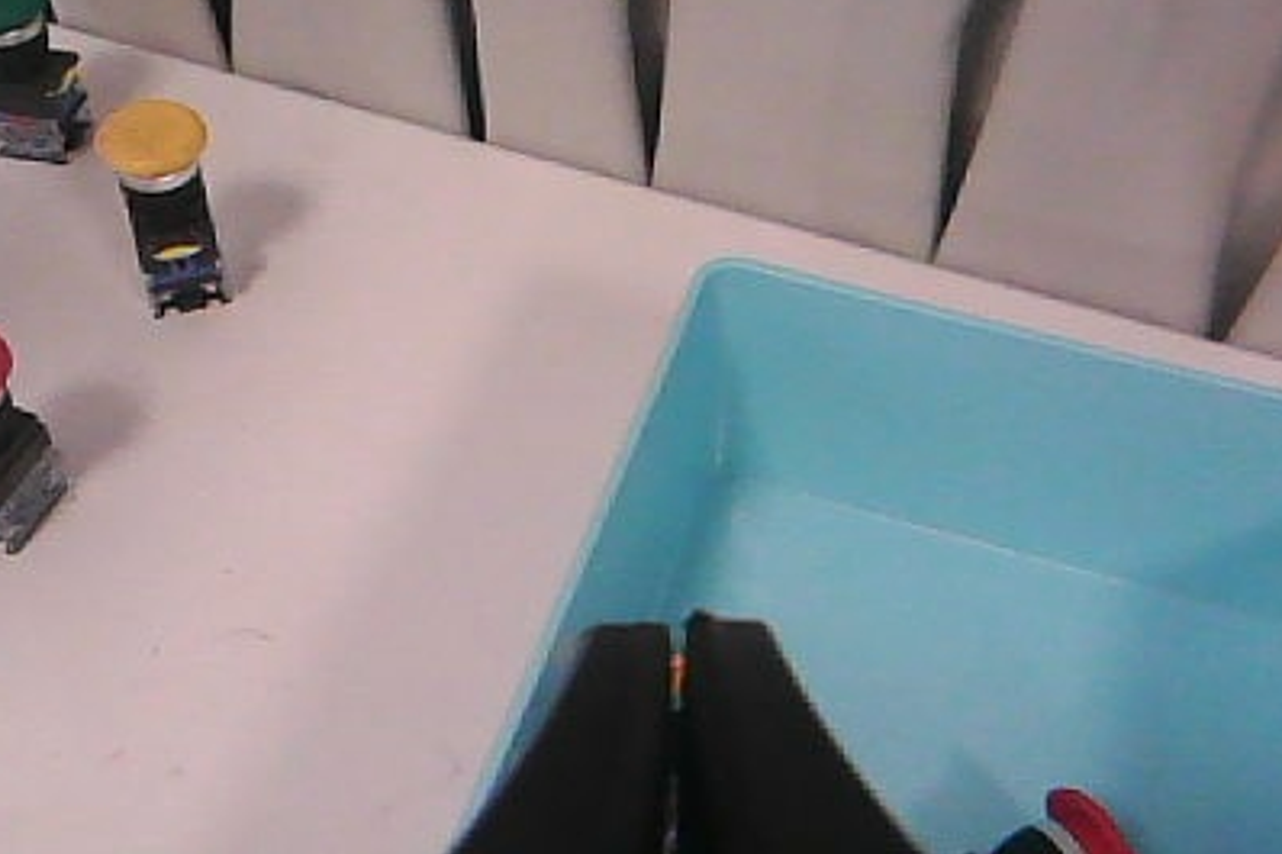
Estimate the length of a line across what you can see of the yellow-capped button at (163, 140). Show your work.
Real size: about 3.8 cm
Edge pixels: (98, 140), (204, 140)
Size in the image = 204 - 98 = 106 px
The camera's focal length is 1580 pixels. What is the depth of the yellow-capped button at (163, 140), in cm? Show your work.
Depth = focal length * real size / size in the image = 1580 * 3.8 / 106 = 56.6 cm
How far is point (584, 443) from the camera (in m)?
0.593
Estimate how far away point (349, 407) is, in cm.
59.7
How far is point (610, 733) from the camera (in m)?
0.094
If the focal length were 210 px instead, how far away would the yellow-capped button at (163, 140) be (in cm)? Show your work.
Depth = focal length * real size / size in the image = 210 * 3.8 / 106 = 7.5 cm
